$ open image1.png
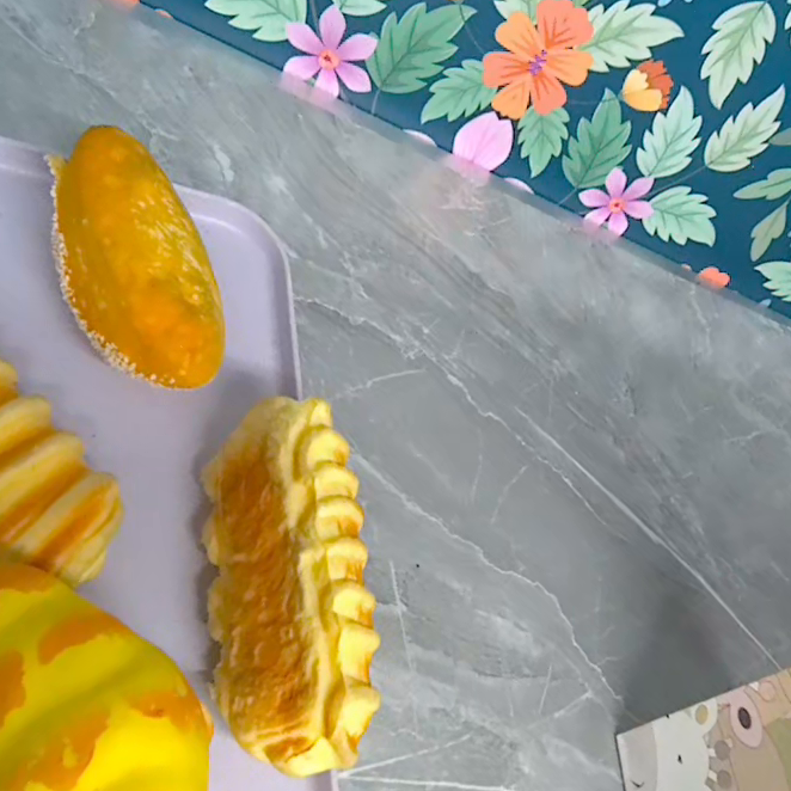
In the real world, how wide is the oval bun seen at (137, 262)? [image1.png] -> 6.0 cm
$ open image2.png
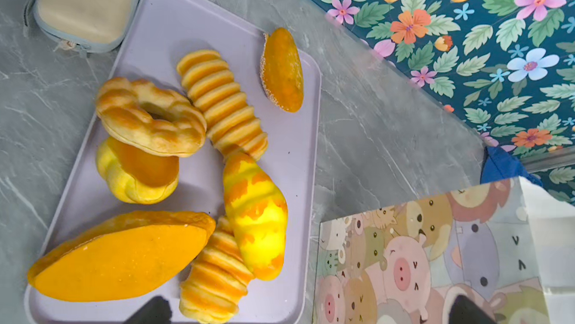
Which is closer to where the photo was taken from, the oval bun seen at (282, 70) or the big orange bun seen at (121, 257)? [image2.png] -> the big orange bun
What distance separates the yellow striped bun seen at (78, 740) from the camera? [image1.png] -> 21.9 cm
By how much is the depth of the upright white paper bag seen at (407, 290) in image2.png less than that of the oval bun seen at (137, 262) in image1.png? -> 6.3 cm
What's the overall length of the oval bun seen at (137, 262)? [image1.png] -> 10.9 cm
